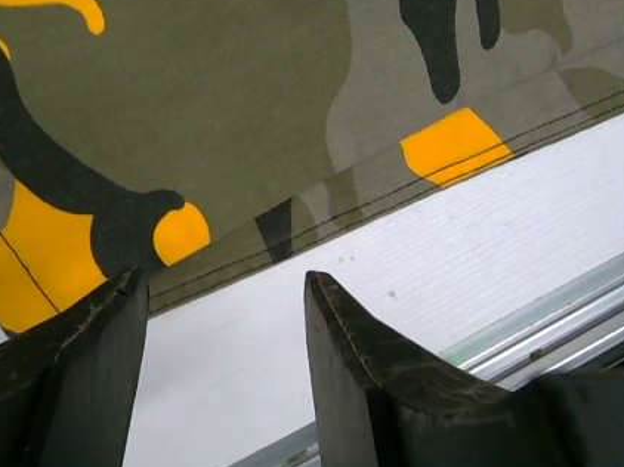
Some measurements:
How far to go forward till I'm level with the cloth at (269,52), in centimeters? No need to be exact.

Around 11 cm forward.

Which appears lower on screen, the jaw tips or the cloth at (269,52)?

The jaw tips are lower in the photo.

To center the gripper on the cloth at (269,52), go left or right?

Going by the photo, right.

